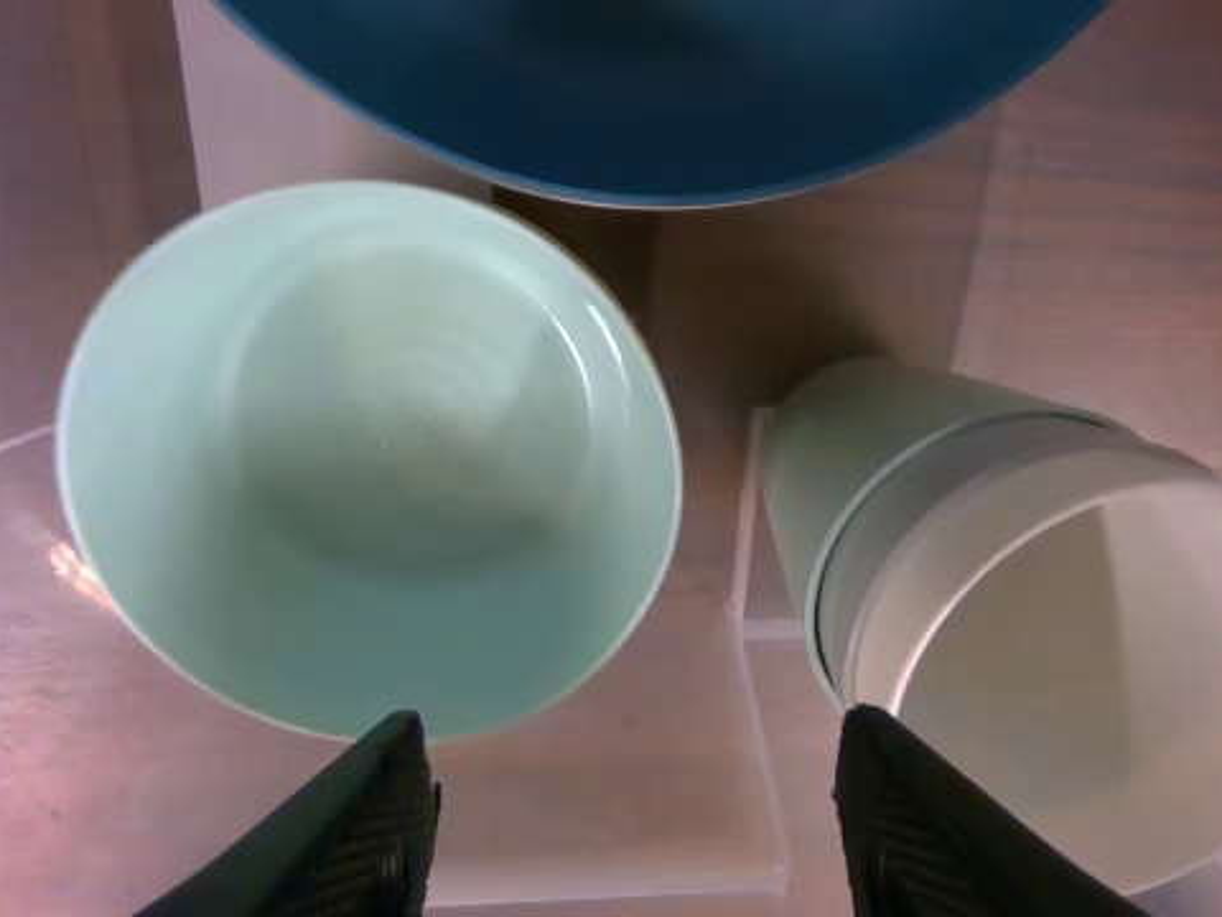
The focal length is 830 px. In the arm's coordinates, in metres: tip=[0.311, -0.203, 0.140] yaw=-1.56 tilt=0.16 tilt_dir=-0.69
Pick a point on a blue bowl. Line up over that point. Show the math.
Blue bowl: pixel (632, 103)
Where the gripper would land: (588, 413)
Offset right in the picture ≈ 0.009 m
Offset up in the picture ≈ 0.077 m
Picture right, in the arm's axes = (cos(yaw), sin(yaw)) = (cos(-1.56), sin(-1.56)) = (0.011, -1.000)
Picture up, in the arm's axes = (-sin(yaw), cos(yaw)) = (1.000, 0.011)
Move = offset right × picture right + offset up × picture up = 0.009 × (0.011, -1.000) + 0.077 × (1.000, 0.011) = (0.077, -0.008) m
Target = tip + move = (0.311, -0.203) + (0.077, -0.008) = (0.388, -0.211) m
Length of the move = √(0.077² + (-0.008)²) = 0.077 m
Lined up before moving (within 0.02 m)? 0.077 ≥ 0.02, so no
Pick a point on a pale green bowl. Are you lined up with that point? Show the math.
Pale green bowl: pixel (372, 454)
Where the gripper would land: (588, 413)
Offset right in the picture ≈ -0.061 m
Offset up in the picture ≈ -0.014 m
Picture right, in the arm's axes = (cos(yaw), sin(yaw)) = (cos(-1.56), sin(-1.56)) = (0.011, -1.000)
Picture up, in the arm's axes = (-sin(yaw), cos(yaw)) = (1.000, 0.011)
Move = offset right × picture right + offset up × picture up = -0.061 × (0.011, -1.000) + (-0.014) × (1.000, 0.011) = (-0.015, 0.061) m
Target = tip + move = (0.311, -0.203) + (-0.015, 0.061) = (0.296, -0.142) m
Length of the move = √((-0.015)² + 0.061²) = 0.063 m
Lined up (within 0.02 m)? 0.063 ≥ 0.02, so no
